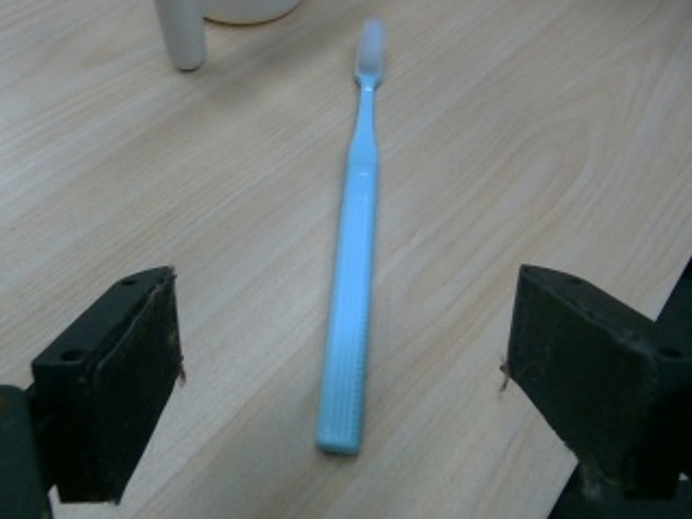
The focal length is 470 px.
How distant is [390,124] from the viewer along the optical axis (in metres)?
0.20

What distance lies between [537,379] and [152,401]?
71 millimetres

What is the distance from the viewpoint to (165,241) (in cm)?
15.7

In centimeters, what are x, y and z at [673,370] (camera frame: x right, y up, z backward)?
(4.3, -1.5, -6.6)

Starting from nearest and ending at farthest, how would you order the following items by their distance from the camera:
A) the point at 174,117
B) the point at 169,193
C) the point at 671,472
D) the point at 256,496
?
the point at 671,472 → the point at 256,496 → the point at 169,193 → the point at 174,117

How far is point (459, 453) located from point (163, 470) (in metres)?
0.08

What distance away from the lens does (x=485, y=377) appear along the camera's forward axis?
0.481ft

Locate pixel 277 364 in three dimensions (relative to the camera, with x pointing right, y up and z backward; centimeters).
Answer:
(-2.1, -3.2, -14.0)

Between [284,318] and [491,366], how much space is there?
6.6 centimetres

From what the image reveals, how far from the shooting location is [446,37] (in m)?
0.24

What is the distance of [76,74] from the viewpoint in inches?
7.73

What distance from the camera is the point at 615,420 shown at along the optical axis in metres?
0.07

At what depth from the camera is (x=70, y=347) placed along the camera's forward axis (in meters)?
0.06

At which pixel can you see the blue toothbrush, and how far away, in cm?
(351, 271), 15.4 cm

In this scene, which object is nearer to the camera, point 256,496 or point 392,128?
point 256,496

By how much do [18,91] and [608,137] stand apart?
255 mm

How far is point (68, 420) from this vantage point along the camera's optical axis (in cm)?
6.2

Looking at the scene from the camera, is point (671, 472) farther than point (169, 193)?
No
